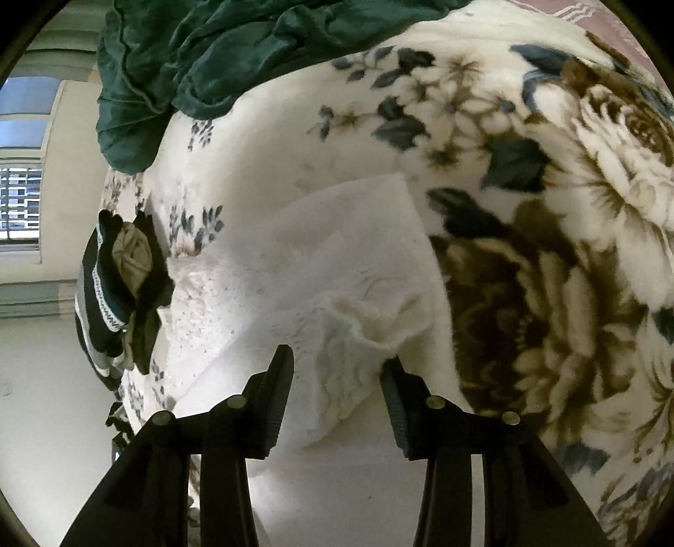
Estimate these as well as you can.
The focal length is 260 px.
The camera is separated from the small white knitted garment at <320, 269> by 157 mm.
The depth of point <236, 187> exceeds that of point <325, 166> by 46 mm.
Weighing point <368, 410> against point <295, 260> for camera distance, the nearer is point <368, 410>.
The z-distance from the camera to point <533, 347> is 106 mm.
